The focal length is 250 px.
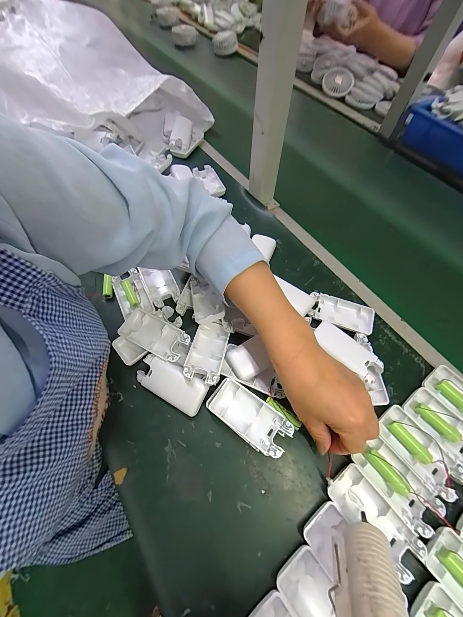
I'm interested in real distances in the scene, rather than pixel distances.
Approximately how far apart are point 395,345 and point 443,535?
20.5cm

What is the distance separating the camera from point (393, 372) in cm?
34.5

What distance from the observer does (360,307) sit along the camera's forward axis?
0.382 metres

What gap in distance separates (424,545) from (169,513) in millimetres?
258

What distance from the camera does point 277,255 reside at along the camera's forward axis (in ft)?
1.492

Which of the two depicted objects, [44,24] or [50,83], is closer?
[50,83]

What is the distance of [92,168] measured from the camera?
0.208m

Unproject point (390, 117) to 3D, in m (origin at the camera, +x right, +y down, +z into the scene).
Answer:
(0.400, -0.481, 0.639)

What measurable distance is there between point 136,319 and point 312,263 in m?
0.298

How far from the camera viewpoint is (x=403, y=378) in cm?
34.2

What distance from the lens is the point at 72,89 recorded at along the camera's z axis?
0.541 metres

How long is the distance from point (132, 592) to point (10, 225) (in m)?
1.063

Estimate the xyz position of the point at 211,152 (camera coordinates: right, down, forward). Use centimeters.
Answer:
(-4.7, -36.2, 59.0)

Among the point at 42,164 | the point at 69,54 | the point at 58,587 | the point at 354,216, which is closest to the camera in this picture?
the point at 42,164

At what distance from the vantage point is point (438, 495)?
26.9 cm

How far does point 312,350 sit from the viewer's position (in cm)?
25.4

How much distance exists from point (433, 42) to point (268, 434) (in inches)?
29.56

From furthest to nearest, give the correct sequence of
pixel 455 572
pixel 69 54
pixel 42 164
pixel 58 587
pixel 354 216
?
1. pixel 58 587
2. pixel 69 54
3. pixel 354 216
4. pixel 455 572
5. pixel 42 164

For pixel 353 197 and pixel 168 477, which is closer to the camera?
pixel 168 477

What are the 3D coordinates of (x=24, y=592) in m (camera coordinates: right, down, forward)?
(-0.610, 0.839, 0.748)

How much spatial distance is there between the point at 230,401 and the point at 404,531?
8.63 inches

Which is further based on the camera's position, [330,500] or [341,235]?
[341,235]

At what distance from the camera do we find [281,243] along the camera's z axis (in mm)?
455
